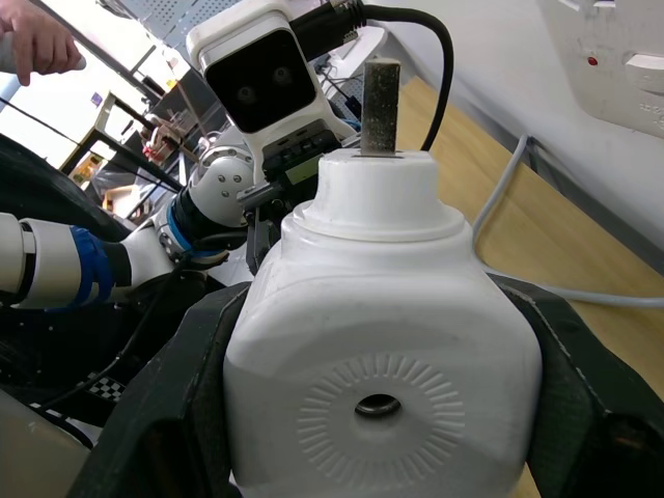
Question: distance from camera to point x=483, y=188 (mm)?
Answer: 406

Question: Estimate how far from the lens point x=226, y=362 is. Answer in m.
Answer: 0.069

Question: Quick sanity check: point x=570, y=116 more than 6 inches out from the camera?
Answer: Yes.

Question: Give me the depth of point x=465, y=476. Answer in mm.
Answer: 76

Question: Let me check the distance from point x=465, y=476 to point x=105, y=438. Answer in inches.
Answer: 2.5

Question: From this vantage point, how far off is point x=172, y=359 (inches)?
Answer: 2.6

